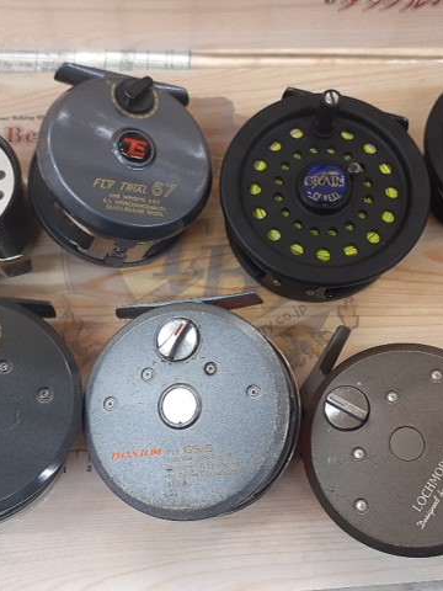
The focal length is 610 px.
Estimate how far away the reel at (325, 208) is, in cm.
26.8
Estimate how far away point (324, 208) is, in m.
0.241
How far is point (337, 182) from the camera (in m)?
0.241
